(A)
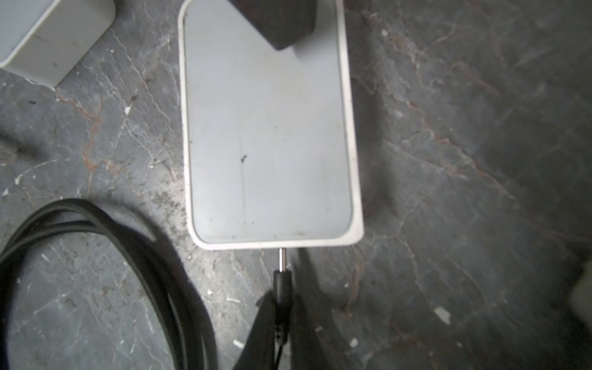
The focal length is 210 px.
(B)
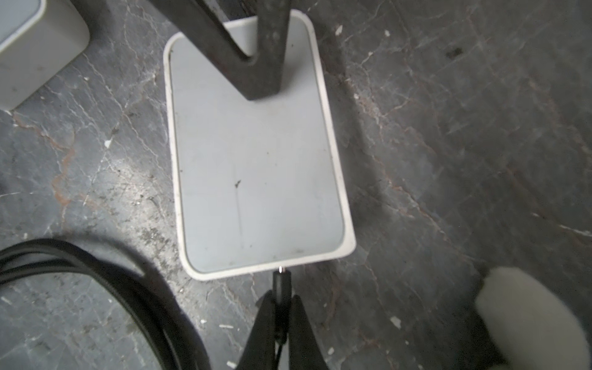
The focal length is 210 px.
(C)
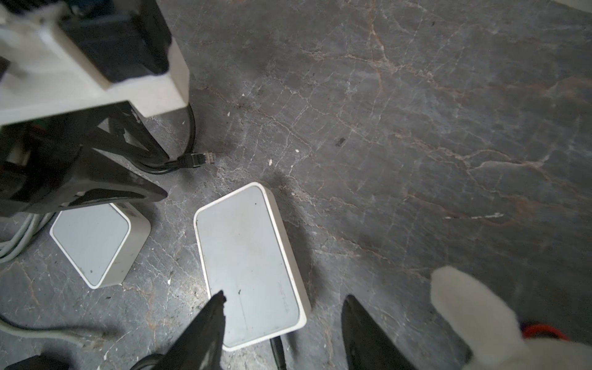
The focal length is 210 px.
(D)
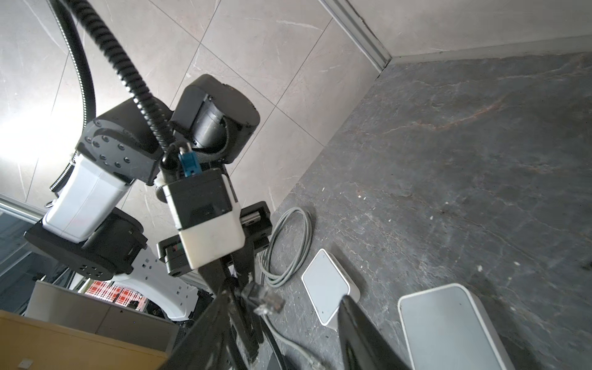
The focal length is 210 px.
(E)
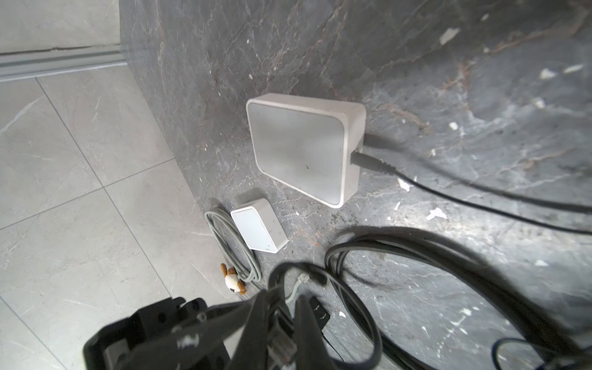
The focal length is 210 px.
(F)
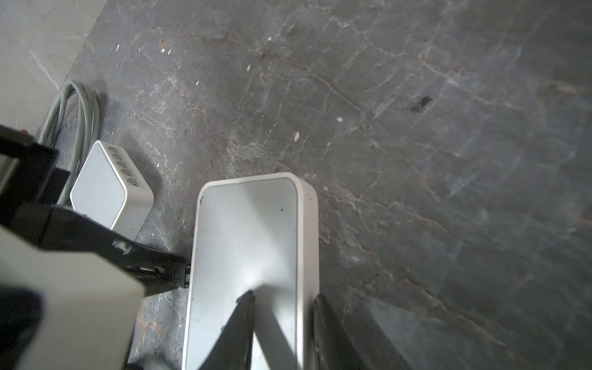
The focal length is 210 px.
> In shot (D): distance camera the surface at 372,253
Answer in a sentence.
I'd say 0.313 metres.
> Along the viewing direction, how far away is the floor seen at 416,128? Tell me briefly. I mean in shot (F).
Close to 0.097 metres.
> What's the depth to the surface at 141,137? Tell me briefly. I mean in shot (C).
Roughly 0.176 metres.
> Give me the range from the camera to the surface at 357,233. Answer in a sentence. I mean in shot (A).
I'd estimate 0.073 metres.
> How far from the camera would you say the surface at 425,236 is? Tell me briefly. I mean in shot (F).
0.088 metres or so.
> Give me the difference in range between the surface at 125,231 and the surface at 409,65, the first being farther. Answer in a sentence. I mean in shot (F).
The surface at 125,231 is 0.075 metres farther back.
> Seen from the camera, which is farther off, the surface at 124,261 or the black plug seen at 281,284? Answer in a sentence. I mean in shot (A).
The surface at 124,261 lies farther out.
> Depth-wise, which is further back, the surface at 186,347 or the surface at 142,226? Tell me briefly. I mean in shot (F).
The surface at 142,226, by depth.
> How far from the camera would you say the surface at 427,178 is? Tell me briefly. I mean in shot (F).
Somewhere near 0.091 metres.
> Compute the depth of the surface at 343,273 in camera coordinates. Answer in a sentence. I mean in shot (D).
I'd estimate 0.313 metres.
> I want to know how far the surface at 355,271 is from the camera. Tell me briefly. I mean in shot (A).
Close to 0.093 metres.
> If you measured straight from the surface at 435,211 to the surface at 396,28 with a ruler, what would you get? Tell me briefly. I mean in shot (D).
Estimated: 0.429 metres.
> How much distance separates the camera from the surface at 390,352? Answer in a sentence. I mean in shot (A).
It's 0.089 metres away.
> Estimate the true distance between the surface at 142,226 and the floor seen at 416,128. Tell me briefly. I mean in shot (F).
Just about 0.216 metres.
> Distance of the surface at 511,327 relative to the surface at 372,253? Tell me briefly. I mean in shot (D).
About 0.153 metres.
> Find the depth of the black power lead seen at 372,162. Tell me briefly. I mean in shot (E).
Estimated at 0.130 metres.
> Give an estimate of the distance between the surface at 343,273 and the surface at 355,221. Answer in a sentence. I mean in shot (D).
I get 0.095 metres.
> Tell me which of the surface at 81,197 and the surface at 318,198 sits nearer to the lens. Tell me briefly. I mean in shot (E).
The surface at 318,198, by the look of it.
